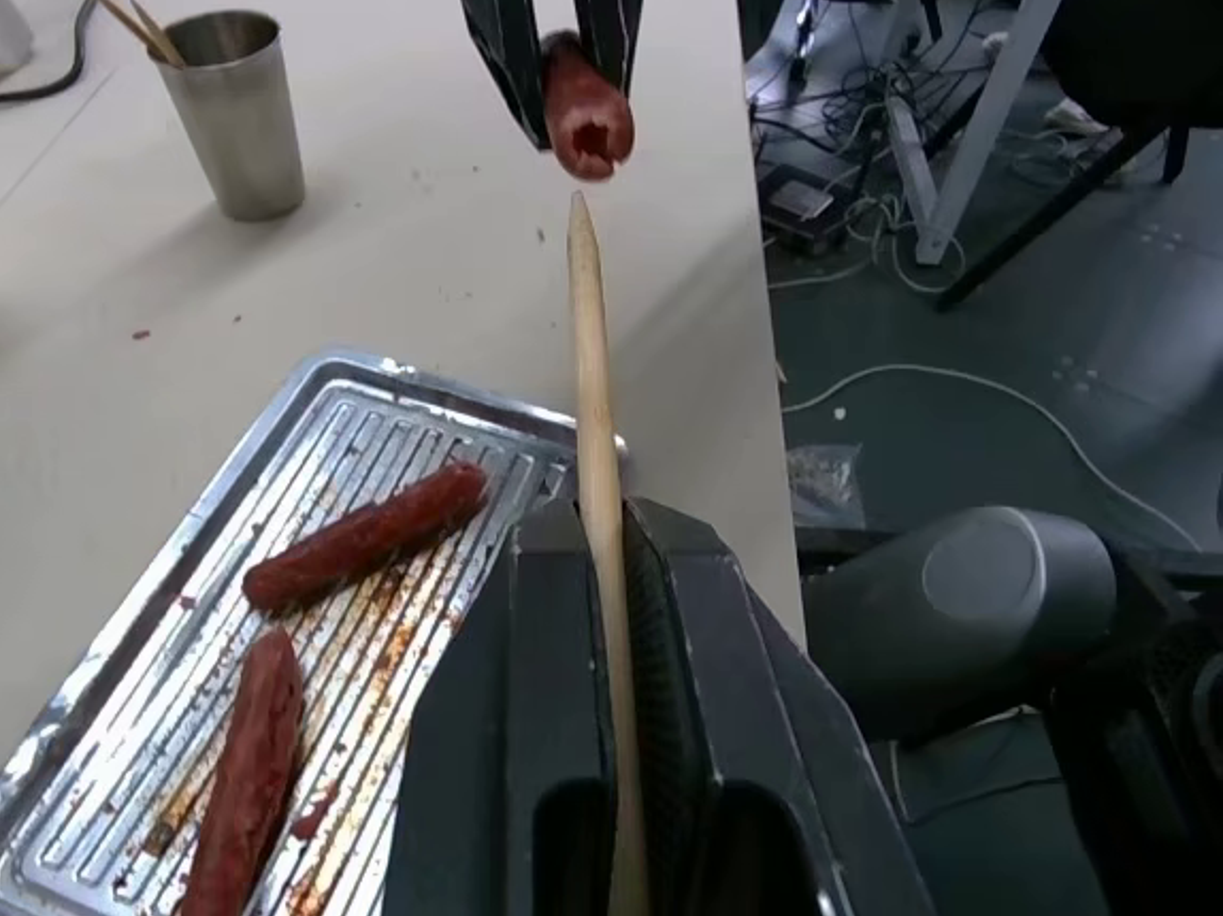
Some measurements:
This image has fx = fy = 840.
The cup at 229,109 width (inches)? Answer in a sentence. A gripper closing on the cup at 229,109 needs an opening of about 2.0 inches.
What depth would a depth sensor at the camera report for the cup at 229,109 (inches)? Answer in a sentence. The picture puts the cup at 229,109 at a depth of 15.3 inches.
